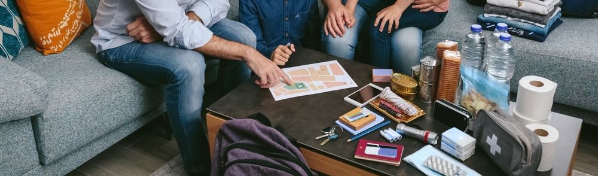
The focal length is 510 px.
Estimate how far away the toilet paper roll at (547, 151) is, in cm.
120.4
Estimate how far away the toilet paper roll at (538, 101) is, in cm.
127.8
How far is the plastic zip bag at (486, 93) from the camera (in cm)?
140.7
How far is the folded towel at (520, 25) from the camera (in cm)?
201.0
